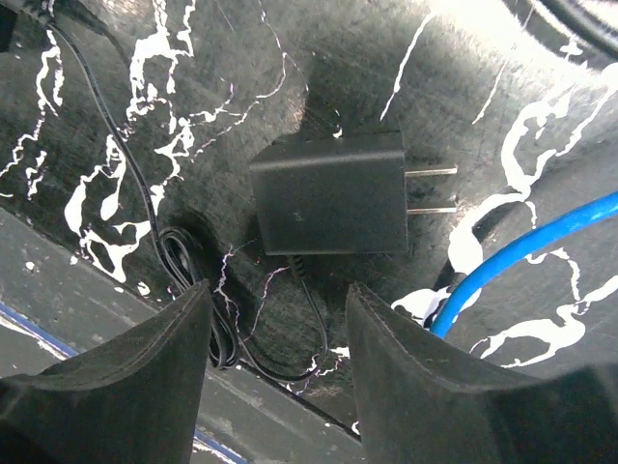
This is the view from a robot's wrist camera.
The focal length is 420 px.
Depth of the counter near (192, 86) from the viewer? Give it in centimetres. Leave out the unit.
=> 15.2
Depth of the surface at (322, 28) from the viewer? Give it in centimetres. Leave out the unit.
=> 13.6
Depth of the surface at (322, 356) from the viewer? Give it in centimetres. Leave out the unit.
=> 19.2
Depth of the surface at (136, 108) from the viewer? Give it in centimetres. Leave out the unit.
=> 16.0
Depth of the surface at (323, 88) from the viewer? Give it in centimetres. Leave out the unit.
=> 14.4
Depth of the surface at (323, 175) from the viewer? Give it in centimetres. Leave out the unit.
=> 13.0
The surface at (68, 54) closer than 9.8 cm to the lens?
=> No.
Work out how far the counter near (192, 86) is from the surface at (322, 28). Give it in centimetres. Leave out the unit.
=> 5.1
